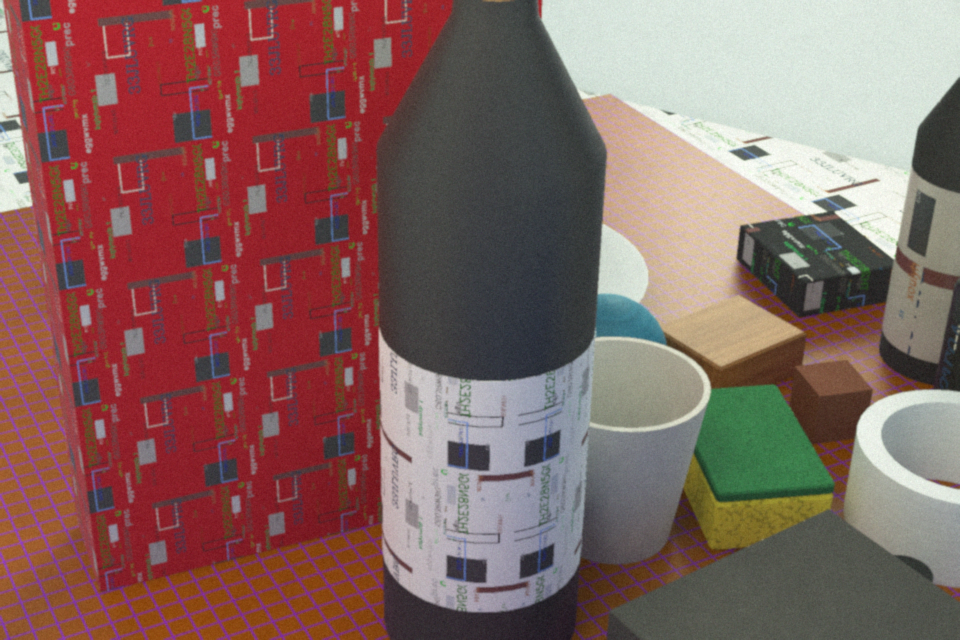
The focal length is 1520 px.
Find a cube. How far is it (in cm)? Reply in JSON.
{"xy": [829, 400], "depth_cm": 80.7}
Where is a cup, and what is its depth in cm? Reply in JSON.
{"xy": [638, 458], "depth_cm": 68.6}
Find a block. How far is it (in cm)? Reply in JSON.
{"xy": [738, 343], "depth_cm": 85.4}
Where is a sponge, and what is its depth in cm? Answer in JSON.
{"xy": [753, 469], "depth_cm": 73.8}
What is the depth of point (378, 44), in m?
0.628
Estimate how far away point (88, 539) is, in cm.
70.9
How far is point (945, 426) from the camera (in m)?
0.777
